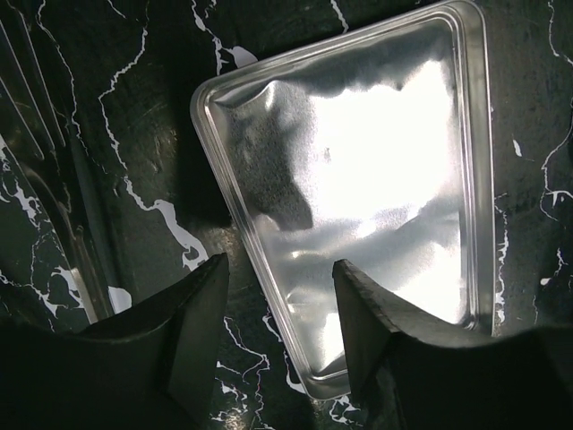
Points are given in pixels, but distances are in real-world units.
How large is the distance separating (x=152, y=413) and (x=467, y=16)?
0.173m

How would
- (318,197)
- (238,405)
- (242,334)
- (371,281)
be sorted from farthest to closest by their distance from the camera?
(238,405) → (242,334) → (318,197) → (371,281)

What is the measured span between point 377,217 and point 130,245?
0.395 ft

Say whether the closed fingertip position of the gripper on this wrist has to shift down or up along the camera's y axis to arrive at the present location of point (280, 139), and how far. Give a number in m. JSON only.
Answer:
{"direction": "up", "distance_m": 0.054}

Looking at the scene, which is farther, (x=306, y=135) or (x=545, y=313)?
(x=545, y=313)

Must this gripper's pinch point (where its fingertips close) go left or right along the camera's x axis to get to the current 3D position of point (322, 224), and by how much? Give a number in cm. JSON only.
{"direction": "right", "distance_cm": 1.9}

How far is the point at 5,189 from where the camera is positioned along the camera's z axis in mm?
146

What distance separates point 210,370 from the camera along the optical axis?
0.113 metres

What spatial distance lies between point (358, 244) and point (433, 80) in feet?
0.272

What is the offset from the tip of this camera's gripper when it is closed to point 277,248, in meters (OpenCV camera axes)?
(-0.003, -0.004, 0.026)

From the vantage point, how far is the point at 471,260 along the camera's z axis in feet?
0.638

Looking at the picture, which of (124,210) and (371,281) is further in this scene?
(124,210)

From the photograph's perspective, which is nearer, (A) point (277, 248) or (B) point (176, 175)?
(B) point (176, 175)

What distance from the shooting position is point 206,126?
0.476ft

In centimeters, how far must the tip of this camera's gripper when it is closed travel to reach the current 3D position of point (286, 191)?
3.5

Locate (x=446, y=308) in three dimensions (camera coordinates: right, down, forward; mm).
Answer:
(94, 54, 207)

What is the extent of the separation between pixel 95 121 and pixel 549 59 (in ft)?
0.647

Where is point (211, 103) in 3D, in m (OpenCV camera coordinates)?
(-0.031, -0.047, 0.142)

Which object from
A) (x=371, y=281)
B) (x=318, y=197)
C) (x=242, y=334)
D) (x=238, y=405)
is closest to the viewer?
(x=371, y=281)

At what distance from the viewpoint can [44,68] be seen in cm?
13.0

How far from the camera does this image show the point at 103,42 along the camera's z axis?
129 millimetres

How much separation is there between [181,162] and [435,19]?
120mm

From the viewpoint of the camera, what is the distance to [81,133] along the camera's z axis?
0.141 meters

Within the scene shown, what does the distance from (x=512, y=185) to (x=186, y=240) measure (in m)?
0.168

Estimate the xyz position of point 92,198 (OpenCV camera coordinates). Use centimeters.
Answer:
(-8.6, -0.9, 15.3)

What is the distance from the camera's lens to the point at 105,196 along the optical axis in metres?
0.153

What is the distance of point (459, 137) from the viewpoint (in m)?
0.161
